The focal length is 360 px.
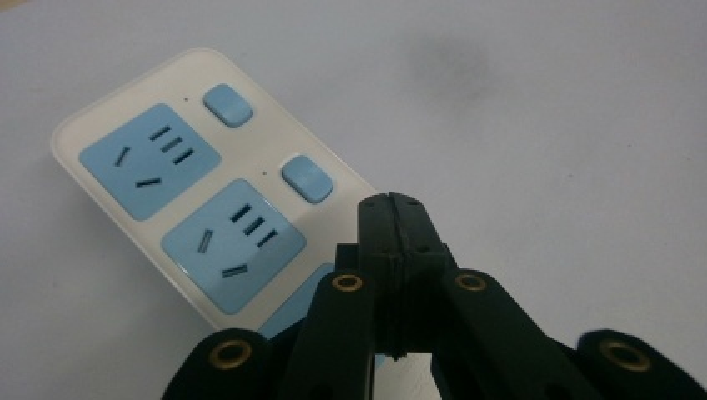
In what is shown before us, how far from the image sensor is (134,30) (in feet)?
0.58

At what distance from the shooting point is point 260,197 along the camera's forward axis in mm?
124

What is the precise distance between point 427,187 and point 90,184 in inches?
5.18

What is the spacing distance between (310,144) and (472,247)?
0.09 m

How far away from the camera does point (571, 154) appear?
0.632 ft

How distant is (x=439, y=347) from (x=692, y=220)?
0.647ft

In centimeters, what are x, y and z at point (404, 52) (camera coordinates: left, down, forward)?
(-2.8, -8.2, 20.1)

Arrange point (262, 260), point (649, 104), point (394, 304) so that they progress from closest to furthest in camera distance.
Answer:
1. point (394, 304)
2. point (262, 260)
3. point (649, 104)

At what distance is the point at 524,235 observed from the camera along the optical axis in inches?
6.64

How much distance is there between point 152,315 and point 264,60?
128 millimetres

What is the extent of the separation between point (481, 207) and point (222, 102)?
122 mm

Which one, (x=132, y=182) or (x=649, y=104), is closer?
(x=132, y=182)

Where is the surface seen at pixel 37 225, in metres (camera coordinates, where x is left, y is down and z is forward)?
(0.121, 0.010, 0.137)

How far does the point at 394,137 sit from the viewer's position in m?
0.18

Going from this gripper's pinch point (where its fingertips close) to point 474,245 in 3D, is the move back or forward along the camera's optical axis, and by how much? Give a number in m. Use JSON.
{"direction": "forward", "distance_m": 0.049}

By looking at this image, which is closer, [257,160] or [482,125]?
[257,160]

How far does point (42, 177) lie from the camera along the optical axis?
14.4 centimetres

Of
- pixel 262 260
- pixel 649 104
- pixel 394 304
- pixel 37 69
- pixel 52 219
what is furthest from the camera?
pixel 649 104

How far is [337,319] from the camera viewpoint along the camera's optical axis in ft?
0.20

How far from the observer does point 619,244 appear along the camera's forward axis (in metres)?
0.18

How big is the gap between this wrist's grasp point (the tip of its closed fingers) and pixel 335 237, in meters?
0.02

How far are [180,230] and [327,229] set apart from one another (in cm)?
4.7

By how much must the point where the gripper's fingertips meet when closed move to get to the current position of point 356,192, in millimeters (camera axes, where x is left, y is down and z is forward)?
(9, -10, 19)

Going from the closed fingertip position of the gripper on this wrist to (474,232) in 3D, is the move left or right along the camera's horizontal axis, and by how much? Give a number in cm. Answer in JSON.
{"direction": "right", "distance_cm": 4.5}

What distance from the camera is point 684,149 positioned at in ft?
0.68

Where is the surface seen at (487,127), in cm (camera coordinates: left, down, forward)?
(-7.0, -3.8, 19.0)
